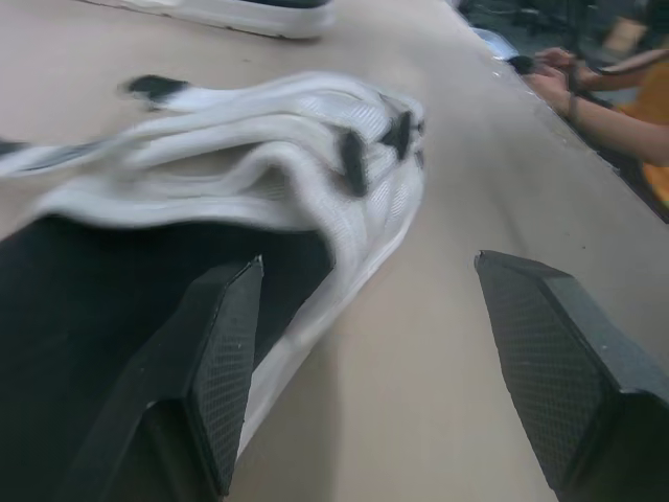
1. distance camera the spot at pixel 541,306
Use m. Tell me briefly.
Looks like 0.073m.
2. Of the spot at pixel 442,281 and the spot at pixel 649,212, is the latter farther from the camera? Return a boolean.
true
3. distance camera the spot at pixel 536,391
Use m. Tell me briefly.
Somewhere near 0.074m.
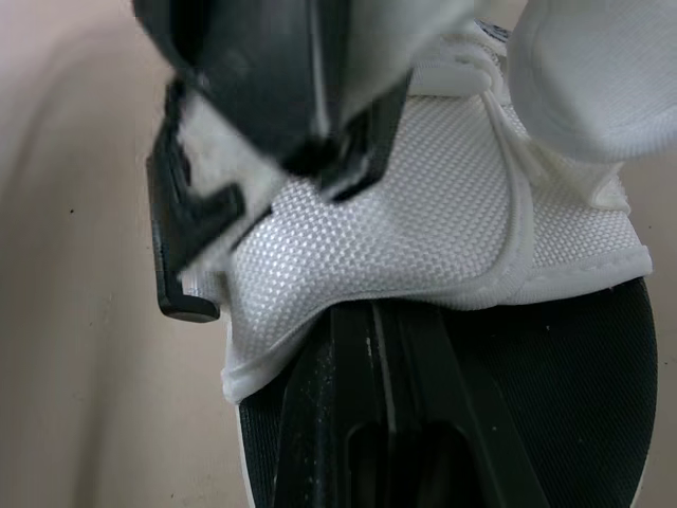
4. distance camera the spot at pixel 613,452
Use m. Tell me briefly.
Looks like 0.082m.
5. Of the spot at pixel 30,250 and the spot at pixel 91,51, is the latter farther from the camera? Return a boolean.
true
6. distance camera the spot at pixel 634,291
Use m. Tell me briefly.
Somewhere near 0.098m.
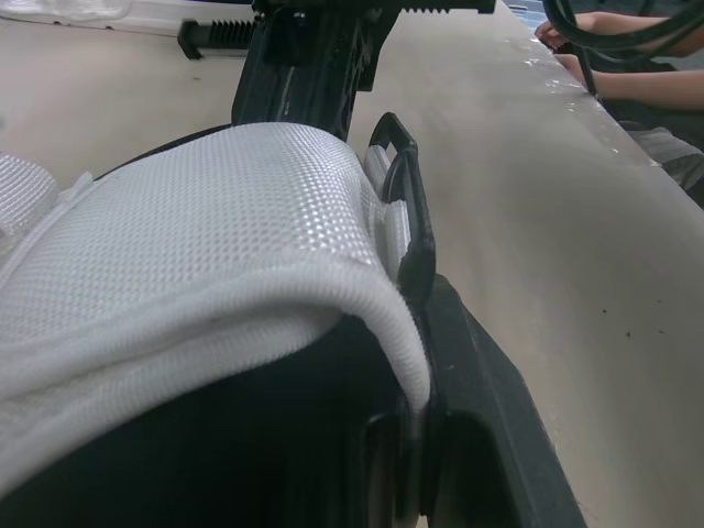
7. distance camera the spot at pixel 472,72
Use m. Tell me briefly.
Looks like 0.282m.
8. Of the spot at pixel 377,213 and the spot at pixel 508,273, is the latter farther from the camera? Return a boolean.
true
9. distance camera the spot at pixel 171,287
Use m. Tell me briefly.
Somewhere near 0.055m.
